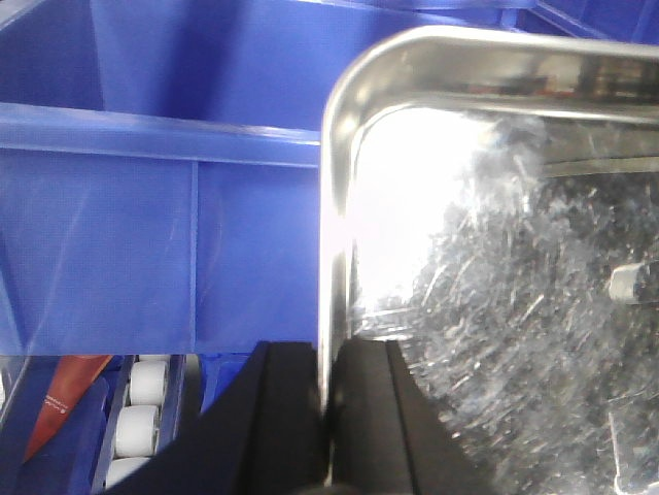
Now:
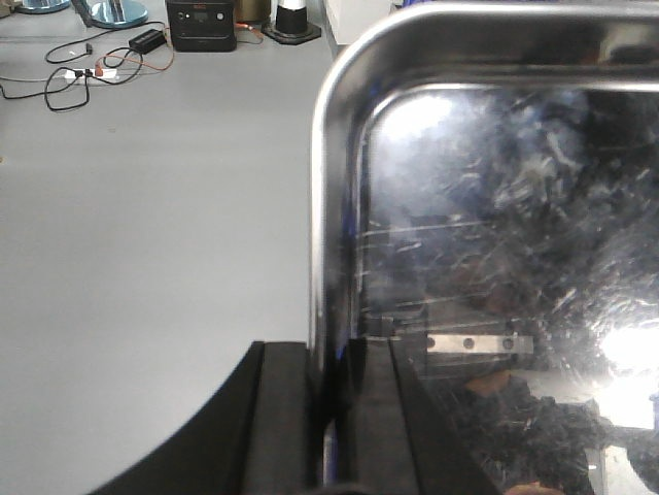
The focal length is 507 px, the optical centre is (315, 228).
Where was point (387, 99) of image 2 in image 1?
[376, 117]
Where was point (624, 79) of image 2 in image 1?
[582, 107]
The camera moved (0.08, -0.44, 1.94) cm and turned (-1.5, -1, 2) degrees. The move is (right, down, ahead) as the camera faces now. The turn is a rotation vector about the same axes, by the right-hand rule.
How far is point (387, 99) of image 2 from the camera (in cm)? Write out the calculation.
Same point in image 1: (376, 117)
Lens distortion: small
With the camera's turn undone = (376, 117) rotated by (1.5, 1, -2) degrees = (381, 101)
Parallax in x = 381 − 387 = -6 px, too small to triangulate
Estimated depth ≈ 14.5 cm
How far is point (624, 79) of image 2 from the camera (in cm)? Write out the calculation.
Same point in image 1: (582, 107)
Lens distortion: small
With the camera's turn undone = (582, 107) rotated by (1.5, 1, -2) degrees = (591, 82)
Parallax in x = 591 − 624 = -33 px
Pixels from centre = 591 − 315 = 276 px
Depth = (focal length × move right − pixels from centre × move ahead) ÷ parallax = (507 × 0.08 − 276 × 1.94) ÷ (-33) = (40.56 − 535.44) ÷ (-33) = -494.88 ÷ (-33) = 15.0 cm
